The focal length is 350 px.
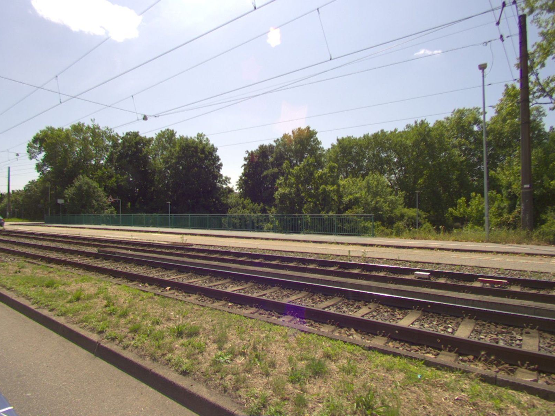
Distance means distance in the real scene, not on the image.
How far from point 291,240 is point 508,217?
11.5 m

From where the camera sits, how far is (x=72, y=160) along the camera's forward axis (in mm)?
59934

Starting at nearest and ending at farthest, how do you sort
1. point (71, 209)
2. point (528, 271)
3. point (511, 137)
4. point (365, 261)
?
point (528, 271)
point (365, 261)
point (71, 209)
point (511, 137)

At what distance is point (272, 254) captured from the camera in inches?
481

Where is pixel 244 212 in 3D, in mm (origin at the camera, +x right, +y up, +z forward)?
(-5465, -743, 56717)

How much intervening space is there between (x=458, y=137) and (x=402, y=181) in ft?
66.2

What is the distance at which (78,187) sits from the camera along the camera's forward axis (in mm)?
47373

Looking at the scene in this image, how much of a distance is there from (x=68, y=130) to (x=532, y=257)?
6285 centimetres

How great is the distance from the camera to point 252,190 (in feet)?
217

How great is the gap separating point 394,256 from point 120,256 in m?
9.11

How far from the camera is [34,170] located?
2304 inches

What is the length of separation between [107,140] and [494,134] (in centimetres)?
7515

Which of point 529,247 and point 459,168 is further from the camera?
point 459,168

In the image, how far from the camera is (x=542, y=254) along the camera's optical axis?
13.9 meters

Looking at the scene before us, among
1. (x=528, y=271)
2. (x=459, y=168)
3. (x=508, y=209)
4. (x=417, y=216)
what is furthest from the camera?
(x=459, y=168)

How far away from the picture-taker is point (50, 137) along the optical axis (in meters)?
52.1

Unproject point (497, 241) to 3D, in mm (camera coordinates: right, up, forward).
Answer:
(10693, -1606, 17783)

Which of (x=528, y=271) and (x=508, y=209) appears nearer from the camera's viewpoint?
(x=528, y=271)

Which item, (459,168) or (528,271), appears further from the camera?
(459,168)

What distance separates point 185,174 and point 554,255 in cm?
4968

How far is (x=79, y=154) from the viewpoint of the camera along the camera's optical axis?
2188 inches

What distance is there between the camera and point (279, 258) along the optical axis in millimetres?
10910

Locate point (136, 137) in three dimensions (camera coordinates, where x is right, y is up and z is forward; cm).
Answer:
(-2712, 1307, 6438)
